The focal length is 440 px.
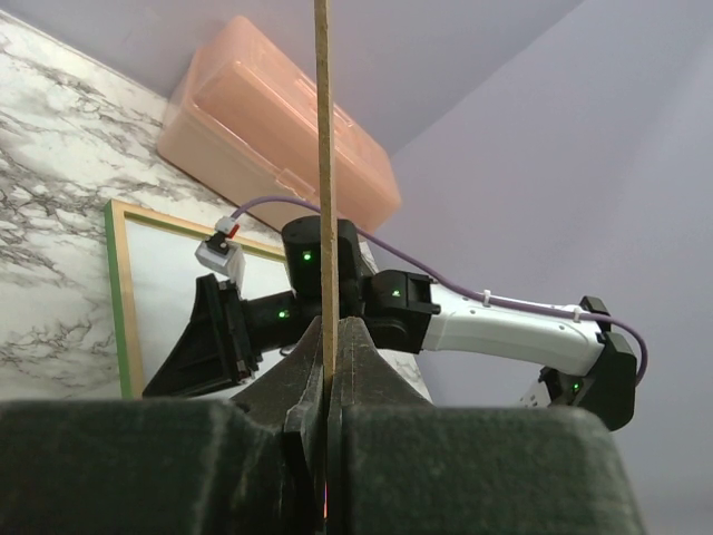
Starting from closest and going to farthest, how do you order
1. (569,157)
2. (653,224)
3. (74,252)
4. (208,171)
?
(74,252)
(208,171)
(653,224)
(569,157)

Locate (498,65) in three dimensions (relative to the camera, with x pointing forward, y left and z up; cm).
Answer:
(102.8, -33.0, 49.3)

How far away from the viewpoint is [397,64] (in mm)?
923

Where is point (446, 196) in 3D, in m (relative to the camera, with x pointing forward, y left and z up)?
(1.065, -0.211, 0.186)

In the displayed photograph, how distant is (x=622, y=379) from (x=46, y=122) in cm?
75.1

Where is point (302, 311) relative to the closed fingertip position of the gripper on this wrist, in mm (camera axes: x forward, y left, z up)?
(285, 50, -20)

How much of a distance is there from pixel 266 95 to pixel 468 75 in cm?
57.9

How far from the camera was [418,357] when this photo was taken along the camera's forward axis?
103.7cm

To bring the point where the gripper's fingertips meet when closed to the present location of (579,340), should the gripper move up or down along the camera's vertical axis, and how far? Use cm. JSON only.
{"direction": "down", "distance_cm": 4.9}

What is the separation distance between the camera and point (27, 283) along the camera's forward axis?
1.444 ft

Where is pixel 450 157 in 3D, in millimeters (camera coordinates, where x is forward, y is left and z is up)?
(1074, -225, 284)

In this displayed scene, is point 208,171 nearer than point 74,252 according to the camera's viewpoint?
No

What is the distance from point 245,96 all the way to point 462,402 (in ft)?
2.459

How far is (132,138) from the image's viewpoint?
0.677m

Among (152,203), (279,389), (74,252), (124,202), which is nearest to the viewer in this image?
(279,389)

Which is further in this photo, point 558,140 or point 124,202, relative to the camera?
point 558,140

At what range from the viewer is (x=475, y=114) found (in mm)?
1054

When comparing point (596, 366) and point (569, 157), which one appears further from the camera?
point (569, 157)

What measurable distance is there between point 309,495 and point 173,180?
0.722 m

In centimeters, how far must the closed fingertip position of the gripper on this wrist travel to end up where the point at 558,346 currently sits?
36.0

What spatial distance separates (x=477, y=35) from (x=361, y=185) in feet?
1.498

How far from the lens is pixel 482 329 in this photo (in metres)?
0.436

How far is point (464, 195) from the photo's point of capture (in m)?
1.037

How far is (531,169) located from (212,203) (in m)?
0.670

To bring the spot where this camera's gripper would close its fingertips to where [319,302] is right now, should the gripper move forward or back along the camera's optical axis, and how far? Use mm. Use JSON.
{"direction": "forward", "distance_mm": 287}

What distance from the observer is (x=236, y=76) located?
0.620 metres

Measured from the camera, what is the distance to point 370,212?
838mm
